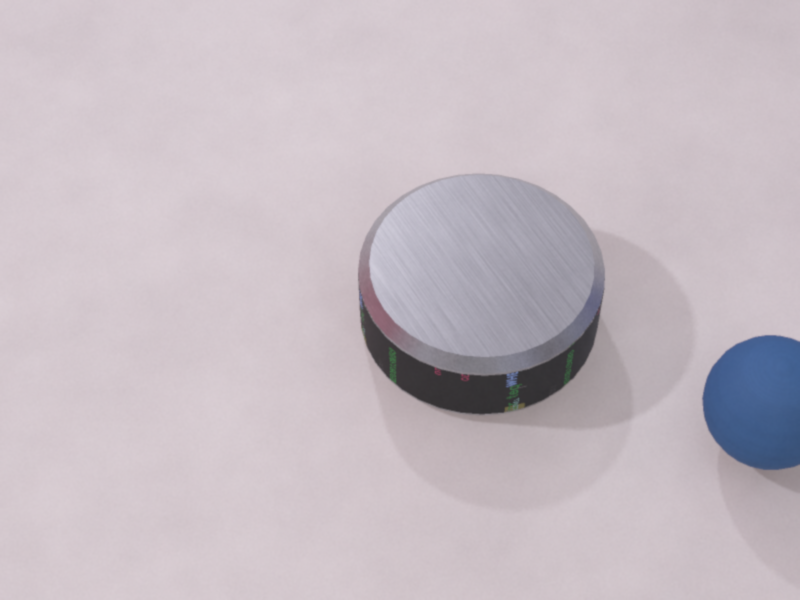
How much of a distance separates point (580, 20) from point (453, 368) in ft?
0.66

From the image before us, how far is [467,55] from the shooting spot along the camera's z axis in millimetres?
645

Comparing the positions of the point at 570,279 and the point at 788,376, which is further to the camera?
the point at 570,279

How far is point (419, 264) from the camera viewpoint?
1.777 ft

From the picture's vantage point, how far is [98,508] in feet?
1.73

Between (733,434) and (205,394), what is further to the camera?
(205,394)

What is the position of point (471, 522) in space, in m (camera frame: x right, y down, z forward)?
(0.024, 0.074, 0.525)

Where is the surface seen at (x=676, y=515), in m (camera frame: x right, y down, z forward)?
(0.092, 0.072, 0.526)

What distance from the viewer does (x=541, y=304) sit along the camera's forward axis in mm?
532

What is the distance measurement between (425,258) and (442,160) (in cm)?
8.1

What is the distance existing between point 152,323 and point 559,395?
0.486ft

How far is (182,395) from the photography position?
1.816 ft

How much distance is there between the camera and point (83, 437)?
544 mm

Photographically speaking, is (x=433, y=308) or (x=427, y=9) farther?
(x=427, y=9)

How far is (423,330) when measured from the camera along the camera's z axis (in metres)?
0.53

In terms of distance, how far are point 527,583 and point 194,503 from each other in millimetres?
114

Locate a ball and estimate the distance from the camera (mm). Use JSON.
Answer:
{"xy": [756, 402], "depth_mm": 504}

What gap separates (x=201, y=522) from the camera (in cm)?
52.5
